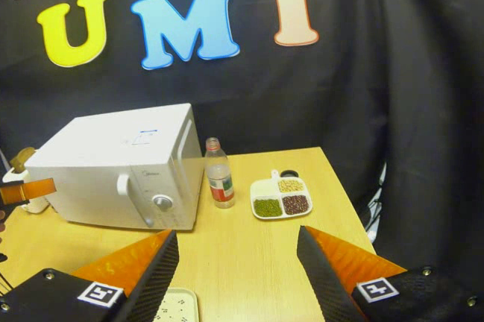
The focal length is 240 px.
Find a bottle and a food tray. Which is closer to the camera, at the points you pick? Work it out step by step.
Bottle: pixel (218, 164), depth: about 54.9 cm
Food tray: pixel (265, 188), depth: about 64.6 cm
Compare the depths: 54.9 < 64.6
Closer to the camera: bottle
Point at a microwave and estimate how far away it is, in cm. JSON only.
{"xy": [122, 158], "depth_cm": 44.5}
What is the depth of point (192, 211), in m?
0.550
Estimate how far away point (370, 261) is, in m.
0.089
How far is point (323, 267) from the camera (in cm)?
9.4
